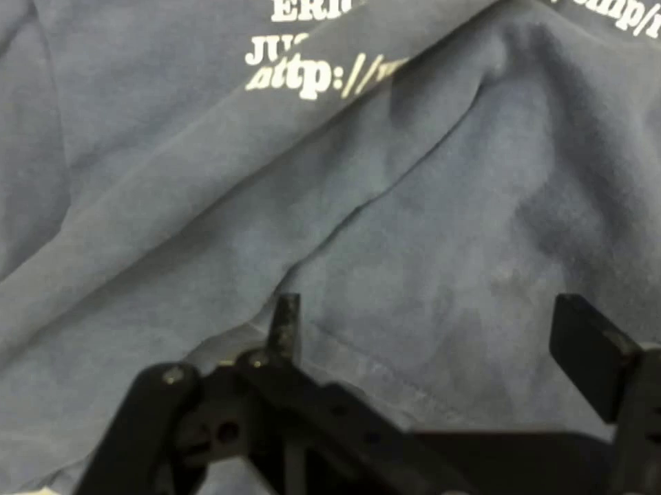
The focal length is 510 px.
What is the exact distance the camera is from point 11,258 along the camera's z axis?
220 millimetres

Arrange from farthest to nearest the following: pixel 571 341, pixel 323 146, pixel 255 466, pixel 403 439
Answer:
pixel 323 146 > pixel 571 341 > pixel 255 466 > pixel 403 439

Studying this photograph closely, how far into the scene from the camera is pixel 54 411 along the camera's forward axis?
191 millimetres

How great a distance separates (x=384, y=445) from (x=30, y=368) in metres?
0.162

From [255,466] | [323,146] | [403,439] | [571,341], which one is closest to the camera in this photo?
[403,439]

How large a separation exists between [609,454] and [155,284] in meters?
0.156

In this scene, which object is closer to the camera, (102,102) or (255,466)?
(255,466)

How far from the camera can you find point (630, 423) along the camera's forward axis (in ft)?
0.291

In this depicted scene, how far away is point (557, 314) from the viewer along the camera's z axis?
0.158 metres

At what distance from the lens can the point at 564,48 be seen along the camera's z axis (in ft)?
0.583

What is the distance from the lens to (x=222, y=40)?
0.197 meters

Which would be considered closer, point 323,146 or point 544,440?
point 544,440

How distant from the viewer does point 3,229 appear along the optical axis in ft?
0.713

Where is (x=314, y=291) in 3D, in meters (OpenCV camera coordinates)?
(-0.006, 0.017, 0.198)

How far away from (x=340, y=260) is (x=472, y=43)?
0.306 ft

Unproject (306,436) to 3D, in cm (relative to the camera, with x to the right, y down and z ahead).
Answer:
(-0.4, 3.4, 9.1)

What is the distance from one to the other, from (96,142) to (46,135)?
0.021m

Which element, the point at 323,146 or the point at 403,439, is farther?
the point at 323,146

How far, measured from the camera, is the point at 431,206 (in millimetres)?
195

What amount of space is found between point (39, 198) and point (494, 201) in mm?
187

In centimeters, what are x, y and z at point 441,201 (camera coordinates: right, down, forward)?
(4.3, -1.8, 19.5)

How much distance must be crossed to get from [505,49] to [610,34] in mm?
38

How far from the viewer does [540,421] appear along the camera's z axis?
0.196 meters
